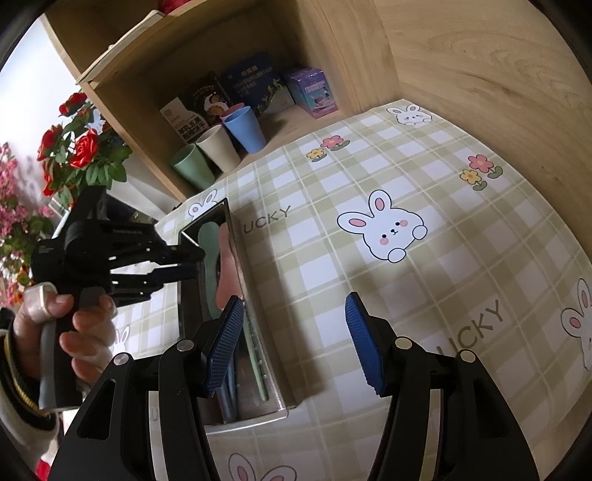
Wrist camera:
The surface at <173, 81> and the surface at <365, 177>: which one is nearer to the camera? The surface at <365, 177>.
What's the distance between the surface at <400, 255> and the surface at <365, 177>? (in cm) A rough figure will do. 13 centimetres.
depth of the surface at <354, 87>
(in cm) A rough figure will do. 36 centimetres.
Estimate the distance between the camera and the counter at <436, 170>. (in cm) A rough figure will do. 24 centimetres.
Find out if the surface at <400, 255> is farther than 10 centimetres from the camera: Yep.
